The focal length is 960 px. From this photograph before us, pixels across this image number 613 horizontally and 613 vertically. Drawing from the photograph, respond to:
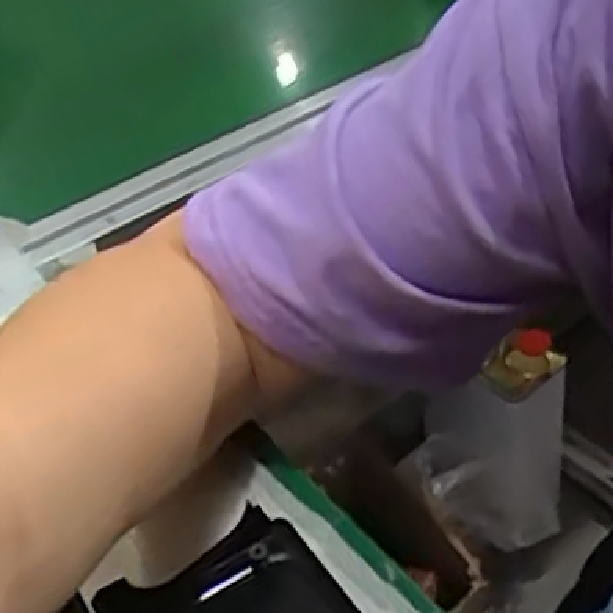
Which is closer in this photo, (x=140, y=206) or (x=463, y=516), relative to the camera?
(x=140, y=206)

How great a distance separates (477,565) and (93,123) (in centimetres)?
57.9

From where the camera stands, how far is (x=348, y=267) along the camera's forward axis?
0.30 m

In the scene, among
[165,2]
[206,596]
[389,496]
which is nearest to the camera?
[206,596]

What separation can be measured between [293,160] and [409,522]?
86.2cm

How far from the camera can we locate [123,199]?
52.4 cm

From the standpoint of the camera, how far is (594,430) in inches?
46.32

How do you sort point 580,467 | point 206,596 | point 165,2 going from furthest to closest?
1. point 580,467
2. point 165,2
3. point 206,596

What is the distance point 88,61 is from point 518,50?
2.357ft

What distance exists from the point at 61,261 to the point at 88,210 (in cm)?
4.0

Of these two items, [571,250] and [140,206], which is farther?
[140,206]

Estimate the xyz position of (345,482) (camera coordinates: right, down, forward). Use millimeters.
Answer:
(44, 196, 1086)

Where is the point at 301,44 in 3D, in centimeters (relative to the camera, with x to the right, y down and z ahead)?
(-0.6, -32.6, 117.7)

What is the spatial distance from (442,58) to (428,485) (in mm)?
853

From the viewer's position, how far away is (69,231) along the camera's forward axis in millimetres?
514

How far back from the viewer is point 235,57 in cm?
111.5

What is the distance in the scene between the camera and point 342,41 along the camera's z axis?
122.5 cm

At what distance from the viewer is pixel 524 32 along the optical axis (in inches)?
10.34

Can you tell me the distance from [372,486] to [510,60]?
87.7 centimetres

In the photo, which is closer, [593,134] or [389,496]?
[593,134]

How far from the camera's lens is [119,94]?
96.1 cm

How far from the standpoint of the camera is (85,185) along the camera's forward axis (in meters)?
0.99

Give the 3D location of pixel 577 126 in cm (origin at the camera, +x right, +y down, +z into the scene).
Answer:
(7.5, -5.0, 25.9)
